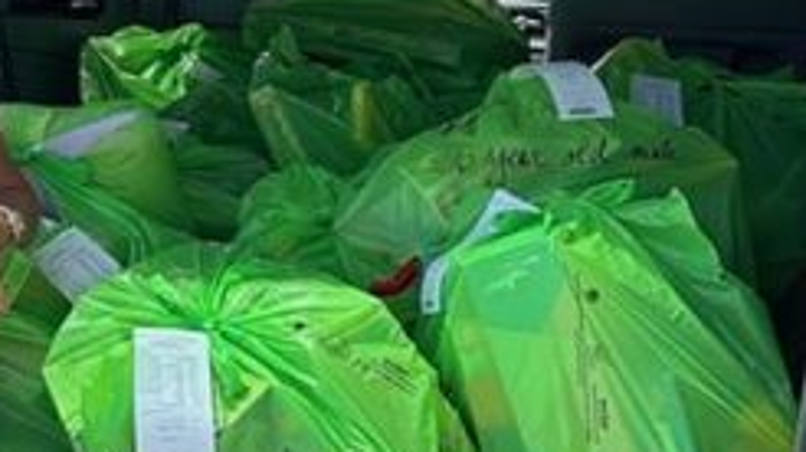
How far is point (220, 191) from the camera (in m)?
2.740
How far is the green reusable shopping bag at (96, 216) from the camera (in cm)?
231.4
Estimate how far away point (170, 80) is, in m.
3.189
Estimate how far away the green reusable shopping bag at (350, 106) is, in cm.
282.8
